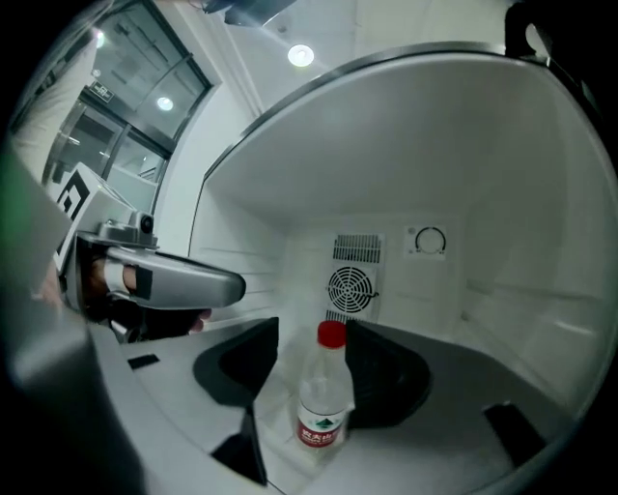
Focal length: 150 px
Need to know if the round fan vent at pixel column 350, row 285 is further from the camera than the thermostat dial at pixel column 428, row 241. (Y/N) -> Y
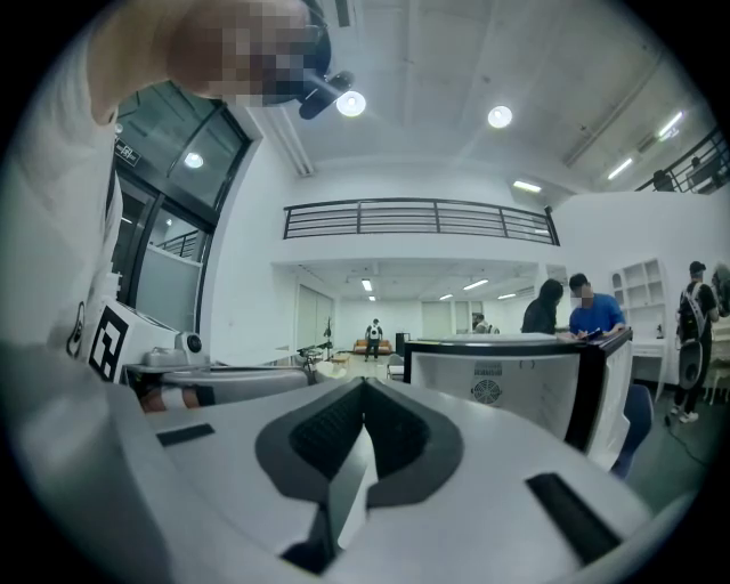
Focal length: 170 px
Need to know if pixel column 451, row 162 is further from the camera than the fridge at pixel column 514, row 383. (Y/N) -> Y
